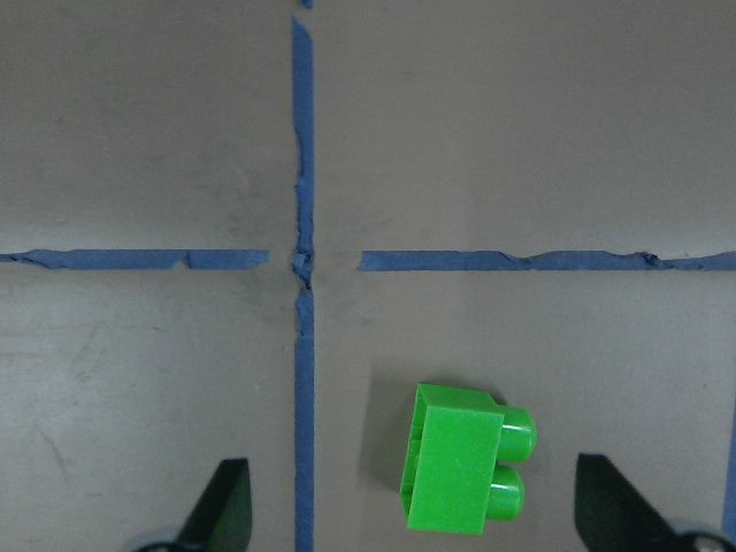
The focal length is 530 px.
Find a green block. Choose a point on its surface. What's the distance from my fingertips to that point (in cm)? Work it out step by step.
Where the fingertips would meet: at (409, 468), depth ≈ 16.0 cm
Green block: at (455, 485), depth ≈ 25.4 cm
Ahead = object depth - fingertip depth = 25.4 - 16.0 = 9.4 cm
Right of the fingertips ≈ 2.9 cm
Down from the fingertips ≈ 4.2 cm
Straight-line distance = sqrt(ahead^2 + right^2 + down^2) = sqrt(9.4^2 + 2.9^2 + 4.2^2) = 10.7 cm
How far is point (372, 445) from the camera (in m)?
0.285
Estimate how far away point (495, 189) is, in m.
0.269
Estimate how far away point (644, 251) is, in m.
0.277
